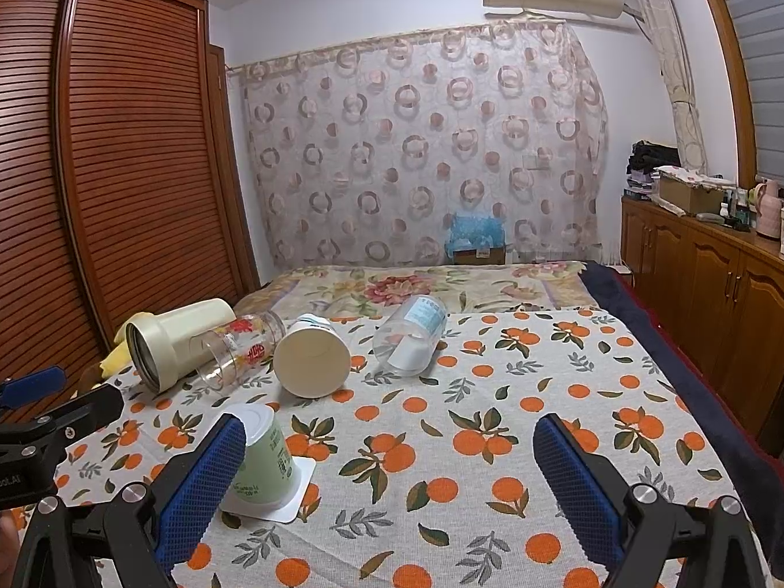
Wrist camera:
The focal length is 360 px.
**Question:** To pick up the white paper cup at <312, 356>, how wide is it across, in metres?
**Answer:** 0.071 m

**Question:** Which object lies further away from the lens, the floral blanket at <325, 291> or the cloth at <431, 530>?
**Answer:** the floral blanket

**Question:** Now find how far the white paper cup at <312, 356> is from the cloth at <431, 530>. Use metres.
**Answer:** 0.188 m

